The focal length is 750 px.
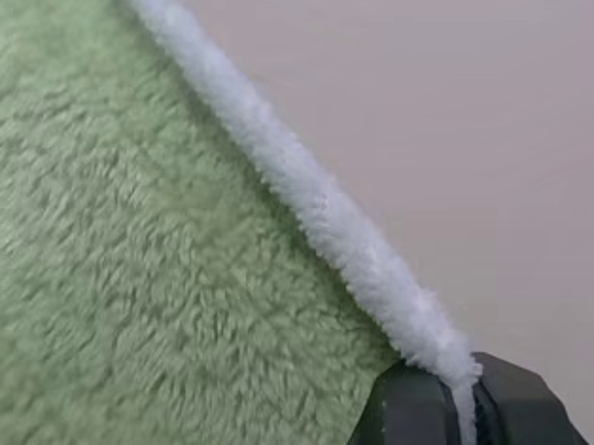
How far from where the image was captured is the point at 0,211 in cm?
11.3

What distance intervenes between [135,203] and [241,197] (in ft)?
0.052

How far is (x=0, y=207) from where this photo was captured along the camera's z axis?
0.371 ft

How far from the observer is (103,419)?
98 millimetres

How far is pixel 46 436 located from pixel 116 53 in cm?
5.8

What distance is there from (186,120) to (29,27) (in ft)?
0.111

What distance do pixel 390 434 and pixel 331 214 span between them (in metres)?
0.029

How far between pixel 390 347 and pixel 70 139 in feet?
0.193

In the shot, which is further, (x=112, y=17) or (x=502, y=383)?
(x=112, y=17)

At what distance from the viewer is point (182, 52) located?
0.116 metres

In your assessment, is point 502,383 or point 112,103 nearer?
point 502,383

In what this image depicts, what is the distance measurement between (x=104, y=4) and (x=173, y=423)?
68mm

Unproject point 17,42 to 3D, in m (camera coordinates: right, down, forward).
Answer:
(-0.044, -0.028, 0.126)

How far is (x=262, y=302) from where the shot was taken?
0.100m

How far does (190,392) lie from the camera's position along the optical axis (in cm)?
9.9

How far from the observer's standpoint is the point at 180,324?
0.335 ft

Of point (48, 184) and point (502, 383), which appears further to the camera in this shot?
point (48, 184)

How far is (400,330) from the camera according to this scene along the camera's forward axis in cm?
8.9

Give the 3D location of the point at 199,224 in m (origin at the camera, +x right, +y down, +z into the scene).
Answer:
(-0.013, 0.000, 0.106)

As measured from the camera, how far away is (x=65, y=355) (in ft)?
0.335

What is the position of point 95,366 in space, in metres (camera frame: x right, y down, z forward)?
(-0.027, 0.019, 0.101)
